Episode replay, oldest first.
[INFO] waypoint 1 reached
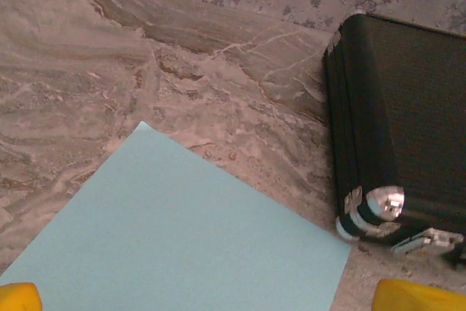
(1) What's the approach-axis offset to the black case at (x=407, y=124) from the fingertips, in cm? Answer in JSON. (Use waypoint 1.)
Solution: {"value_cm": 16}
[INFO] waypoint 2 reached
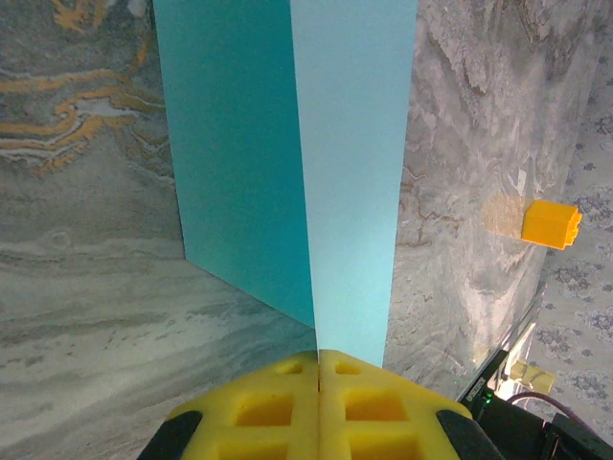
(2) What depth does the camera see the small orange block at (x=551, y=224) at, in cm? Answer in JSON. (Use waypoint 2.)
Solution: {"value_cm": 36}
